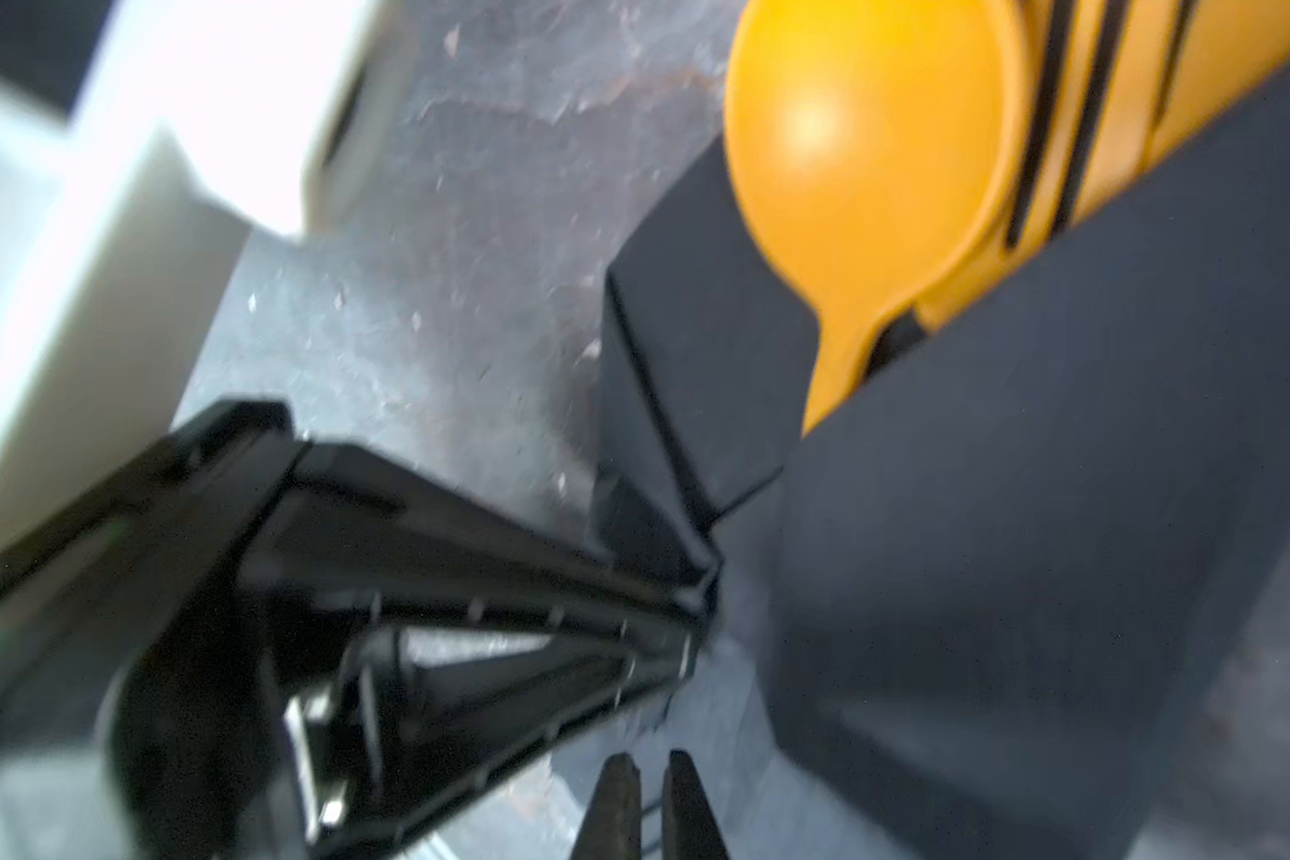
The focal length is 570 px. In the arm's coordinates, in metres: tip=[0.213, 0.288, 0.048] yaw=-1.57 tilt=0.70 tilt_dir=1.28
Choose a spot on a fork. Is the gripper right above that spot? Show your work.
Fork: pixel (1128, 108)
Where the gripper would land: (740, 694)
Gap right in the picture: about 0.046 m
Gap up in the picture: about 0.092 m
Picture right, in the arm's axes = (cos(yaw), sin(yaw)) = (cos(-1.57), sin(-1.57)) = (0.001, -1.000)
Picture up, in the arm's axes = (-sin(yaw), cos(yaw)) = (1.000, 0.001)
Move = gap right * picture right + gap up * picture up = 0.046 * (0.001, -1.000) + 0.092 * (1.000, 0.001) = (0.092, -0.046) m
New position = tip + move = (0.213, 0.288) + (0.092, -0.046) = (0.305, 0.242) m
Distance to move = sqrt(0.092^2 + (-0.046)^2) = 0.103 m
Lined up (within 0.02 m)? 0.103 >= 0.02, so no
